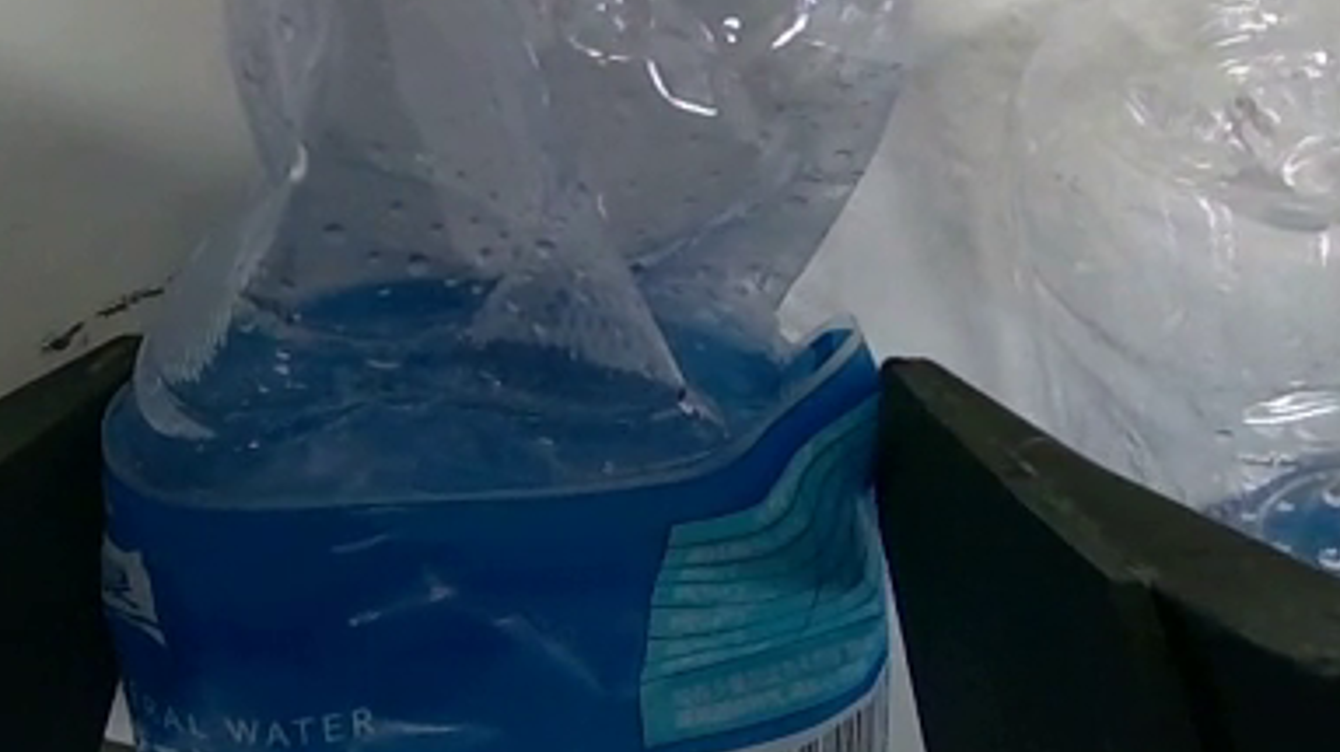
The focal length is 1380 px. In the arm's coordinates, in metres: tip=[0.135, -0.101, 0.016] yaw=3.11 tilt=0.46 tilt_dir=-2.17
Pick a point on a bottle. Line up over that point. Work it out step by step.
Bottle: at (495, 550)
Spot straight below the gripper: (514, 376)
Offset right in the picture ≈ -0.009 m
Offset up in the picture ≈ 0.007 m, after correcting for the viewing angle (in raw pixels, the point is below the landing spot)
Picture right, in the arm's axes = (cos(yaw), sin(yaw)) = (cos(3.11), sin(3.11)) = (-1.000, 0.032)
Picture up, in the arm's axes = (-sin(yaw), cos(yaw)) = (-0.032, -1.000)
Move = offset right · picture right + offset up · picture up = -0.009 · (-1.000, 0.032) + 0.007 · (-0.032, -1.000) = (0.009, -0.007) m
Goal = tip + move = (0.135, -0.101) + (0.009, -0.007) = (0.144, -0.108) m
Length of the move = √(0.009² + (-0.007)²) = 0.011 m
Lined up before the move (within 0.02 m)? 0.011 < 0.02, so yes
